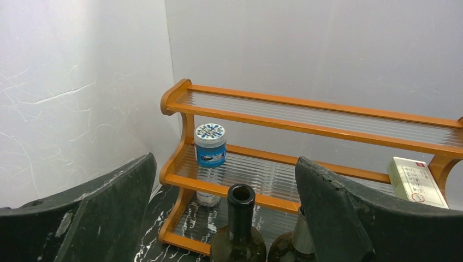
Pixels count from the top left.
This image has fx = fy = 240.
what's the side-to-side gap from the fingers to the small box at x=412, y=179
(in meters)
right by 0.321
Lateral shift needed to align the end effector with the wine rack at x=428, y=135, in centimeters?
right by 30.4
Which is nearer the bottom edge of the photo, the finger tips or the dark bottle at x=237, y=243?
the dark bottle at x=237, y=243
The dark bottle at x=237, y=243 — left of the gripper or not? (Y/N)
N
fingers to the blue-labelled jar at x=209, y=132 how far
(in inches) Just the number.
12.4
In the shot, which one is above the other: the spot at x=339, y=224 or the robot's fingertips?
the robot's fingertips
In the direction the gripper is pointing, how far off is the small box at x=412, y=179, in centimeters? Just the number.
11.3
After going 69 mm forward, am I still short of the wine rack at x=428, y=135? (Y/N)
Y
